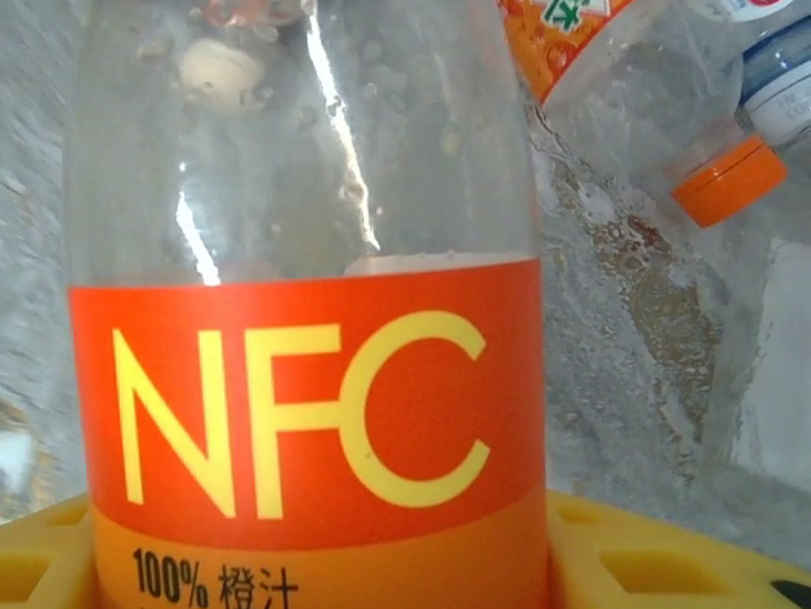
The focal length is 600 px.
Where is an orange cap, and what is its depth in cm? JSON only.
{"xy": [744, 174], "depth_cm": 18.7}
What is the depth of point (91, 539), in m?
0.074
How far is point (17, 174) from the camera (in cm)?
23.8
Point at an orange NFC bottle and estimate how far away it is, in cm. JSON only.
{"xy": [304, 237], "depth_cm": 5.3}
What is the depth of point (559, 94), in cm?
20.9
